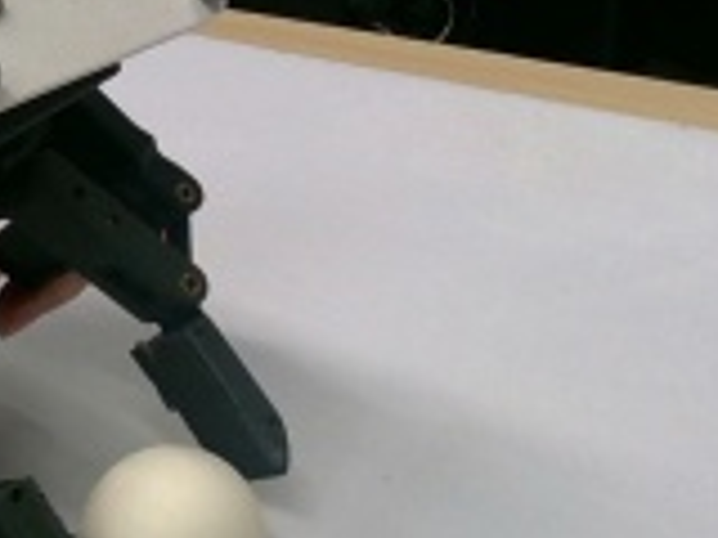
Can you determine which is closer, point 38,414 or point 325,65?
point 38,414

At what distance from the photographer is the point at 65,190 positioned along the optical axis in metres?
0.205

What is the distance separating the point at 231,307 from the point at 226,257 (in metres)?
0.030

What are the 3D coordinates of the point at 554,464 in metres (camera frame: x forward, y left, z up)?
(0.268, -0.048, -0.049)

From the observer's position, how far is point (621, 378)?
0.297 metres

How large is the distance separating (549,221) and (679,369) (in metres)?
0.085

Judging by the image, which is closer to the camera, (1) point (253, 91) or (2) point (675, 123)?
(2) point (675, 123)

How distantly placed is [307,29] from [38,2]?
462mm

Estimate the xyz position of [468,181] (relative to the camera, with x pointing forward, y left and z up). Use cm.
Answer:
(39.5, -4.1, 3.5)

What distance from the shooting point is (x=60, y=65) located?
0.483 ft

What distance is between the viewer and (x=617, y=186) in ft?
1.288

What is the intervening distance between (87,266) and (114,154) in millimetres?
27

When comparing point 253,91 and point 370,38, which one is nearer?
point 253,91

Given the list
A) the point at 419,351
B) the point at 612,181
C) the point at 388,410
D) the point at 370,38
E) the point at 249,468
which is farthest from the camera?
the point at 370,38

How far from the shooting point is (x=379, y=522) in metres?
0.249

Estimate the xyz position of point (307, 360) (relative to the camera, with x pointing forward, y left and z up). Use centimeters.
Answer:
(30.1, 1.7, -2.8)

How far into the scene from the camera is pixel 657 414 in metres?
0.285

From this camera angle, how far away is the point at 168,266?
0.718 feet

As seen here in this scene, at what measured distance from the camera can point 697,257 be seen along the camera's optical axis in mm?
351

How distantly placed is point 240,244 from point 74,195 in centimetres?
15.1

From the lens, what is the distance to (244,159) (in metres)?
0.414

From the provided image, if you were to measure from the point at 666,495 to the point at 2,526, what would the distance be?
0.161m

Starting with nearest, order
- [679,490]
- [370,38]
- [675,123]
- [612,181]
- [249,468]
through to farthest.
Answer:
1. [249,468]
2. [679,490]
3. [612,181]
4. [675,123]
5. [370,38]
